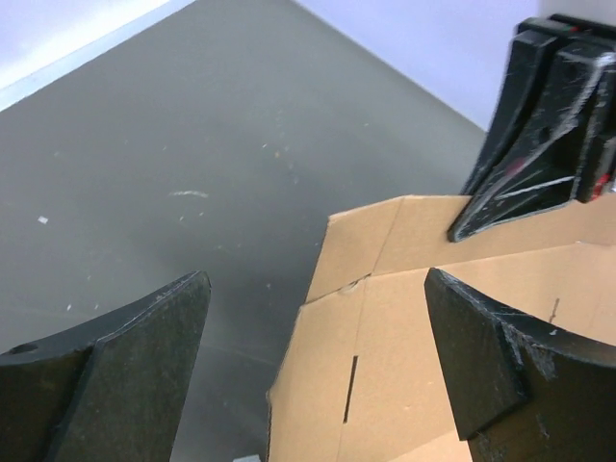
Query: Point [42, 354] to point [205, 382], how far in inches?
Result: 11.3 in
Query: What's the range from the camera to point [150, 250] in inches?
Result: 14.4 in
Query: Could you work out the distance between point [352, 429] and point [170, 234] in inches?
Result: 9.8 in
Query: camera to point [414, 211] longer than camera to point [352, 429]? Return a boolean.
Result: false
